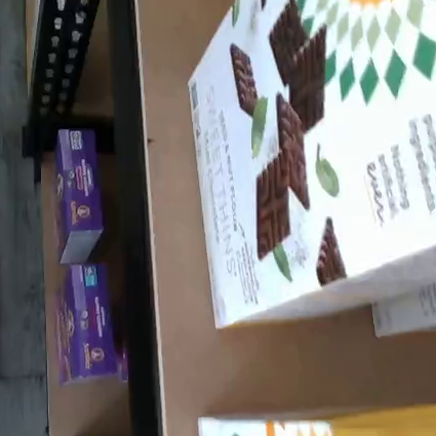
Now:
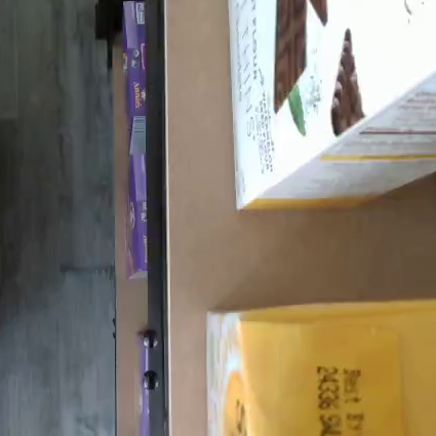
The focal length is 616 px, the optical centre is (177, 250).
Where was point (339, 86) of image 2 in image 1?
[323, 253]
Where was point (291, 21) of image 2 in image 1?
[273, 199]
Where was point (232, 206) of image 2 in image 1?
[211, 325]
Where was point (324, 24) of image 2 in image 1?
[307, 209]
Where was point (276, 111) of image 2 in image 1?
[260, 259]
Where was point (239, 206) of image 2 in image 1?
[219, 326]
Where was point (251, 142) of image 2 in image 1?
[233, 277]
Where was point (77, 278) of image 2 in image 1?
[6, 387]
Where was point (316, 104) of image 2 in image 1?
[301, 261]
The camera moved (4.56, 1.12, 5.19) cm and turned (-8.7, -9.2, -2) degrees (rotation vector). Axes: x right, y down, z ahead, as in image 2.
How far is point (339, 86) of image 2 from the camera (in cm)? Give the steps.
Same point in image 1: (323, 253)
Lens distortion: small
Corrected for the turn = (323, 253) rotated by (8.7, 9.2, 2) degrees = (436, 164)
Shift in x = 436 - 339 = 97 px
Pixels from centre = 436 - 177 = 259 px
Depth = (focal length * move right - pixels from centre * move ahead) / shift = (616 * 4.56 - 259 * 5.19) / 97 = (2808.96 - 1344.21) / 97 = 1464.75 / 97 = 15.1 cm
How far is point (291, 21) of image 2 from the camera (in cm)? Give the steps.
Same point in image 1: (273, 199)
Lens distortion: small
Corrected for the turn = (273, 199) rotated by (8.7, 9.2, 2) degrees = (385, 104)
Shift in x = 385 - 291 = 94 px
Pixels from centre = 385 - 177 = 208 px
Depth = (focal length * move right - pixels from centre * move ahead) / shift = (616 * 4.56 - 208 * 5.19) / 94 = (2808.96 - 1079.52) / 94 = 1729.44 / 94 = 18.4 cm
